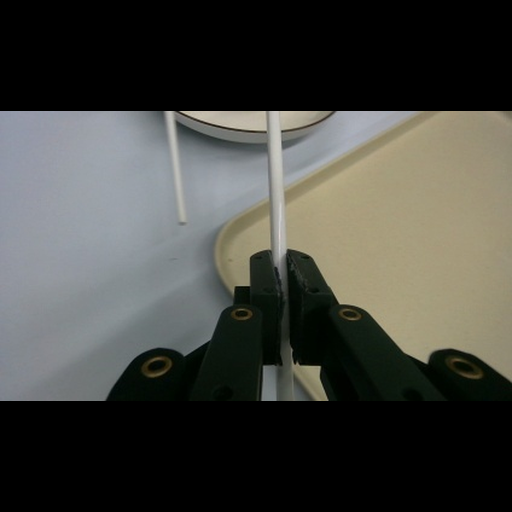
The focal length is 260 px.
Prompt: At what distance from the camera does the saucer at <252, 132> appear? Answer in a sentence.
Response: I'd say 18.4 centimetres.

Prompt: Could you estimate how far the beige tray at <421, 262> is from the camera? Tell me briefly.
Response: About 19.3 centimetres.

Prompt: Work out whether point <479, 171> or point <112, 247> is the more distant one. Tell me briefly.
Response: Probably point <479, 171>.

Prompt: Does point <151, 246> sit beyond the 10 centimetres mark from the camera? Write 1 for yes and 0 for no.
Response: 1

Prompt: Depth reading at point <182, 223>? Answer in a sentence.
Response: I'd say 18.3 centimetres.

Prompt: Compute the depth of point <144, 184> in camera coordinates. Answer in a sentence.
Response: I'd say 19.5 centimetres.

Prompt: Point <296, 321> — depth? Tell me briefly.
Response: 7.9 centimetres, roughly.

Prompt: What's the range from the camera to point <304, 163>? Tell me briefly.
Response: About 22.6 centimetres from the camera.

